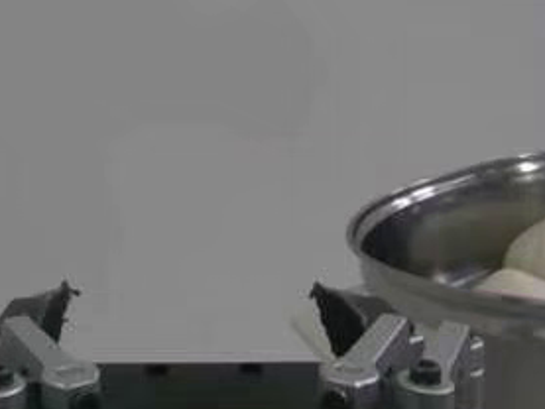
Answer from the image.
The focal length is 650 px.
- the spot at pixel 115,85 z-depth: 61.5 centimetres
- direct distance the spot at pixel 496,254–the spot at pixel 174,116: 32.6 centimetres
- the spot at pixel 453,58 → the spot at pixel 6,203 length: 48.2 centimetres
